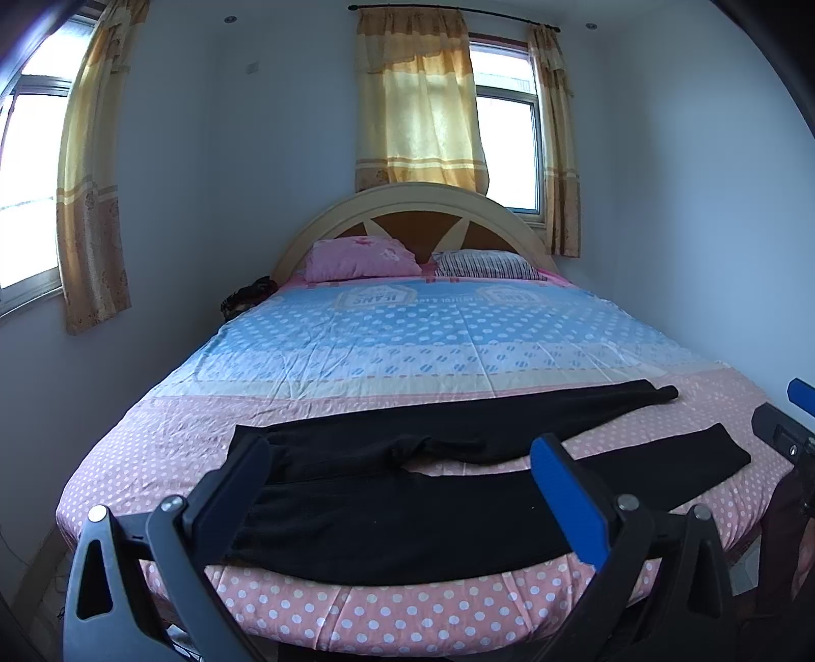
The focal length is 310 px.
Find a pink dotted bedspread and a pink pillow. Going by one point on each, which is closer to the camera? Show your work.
Pink dotted bedspread: at (177, 435), depth ≈ 43.7 cm
Pink pillow: at (344, 258), depth ≈ 152.3 cm
Compare the depths: 43.7 < 152.3
Closer to the camera: pink dotted bedspread
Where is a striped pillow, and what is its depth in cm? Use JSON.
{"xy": [468, 263], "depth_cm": 165.3}
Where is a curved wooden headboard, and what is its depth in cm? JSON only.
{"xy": [428, 217], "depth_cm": 183.1}
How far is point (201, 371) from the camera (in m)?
0.670
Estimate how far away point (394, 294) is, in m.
1.262
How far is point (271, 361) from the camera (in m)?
0.715
